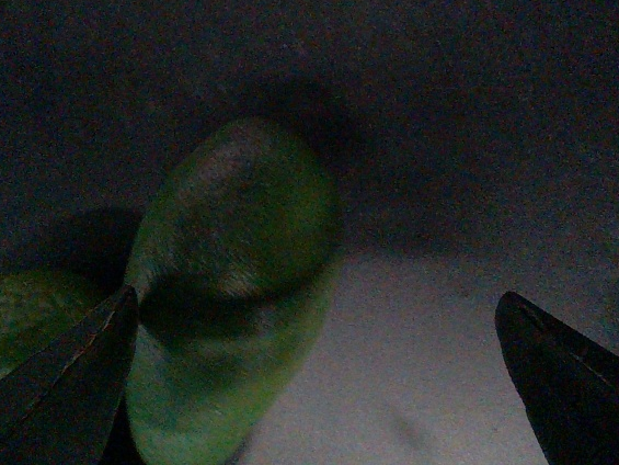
[request] What left/right and up/down correction puts the dark green avocado near (227, 290) dead ahead of the jaws?
[reply] Left by 2.0 cm; up by 0.5 cm
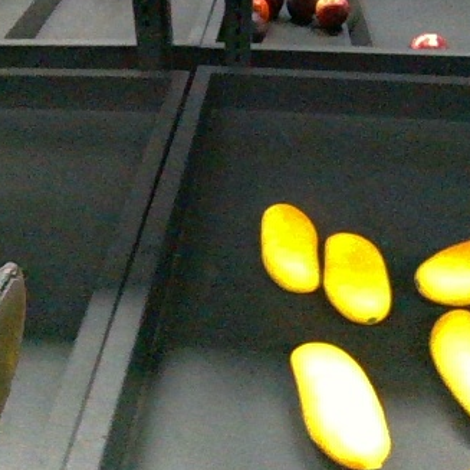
[request] What left/right and up/down correction puts the mango near (339, 404) dead ahead of the jaws?
[reply] Right by 9.5 cm; down by 33.3 cm
